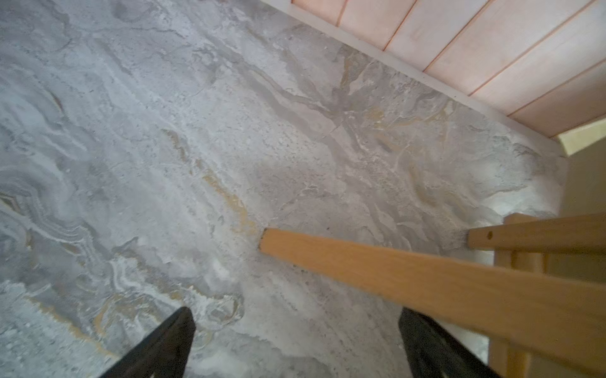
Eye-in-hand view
Query: How far should the hand move laterally to line up with the wooden bar seen at (546, 232), in millimeters? A rough figure will do.
Result: 173 to the right
